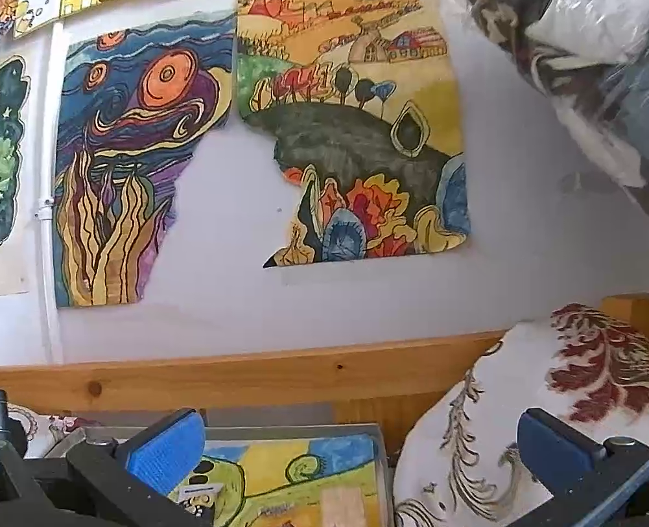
pixel 314,505 distance to camera = 0.389 m
distance from camera to pixel 368,219 = 0.556 m
Euclidean pixel 646,407–pixel 314,505 = 0.286 m
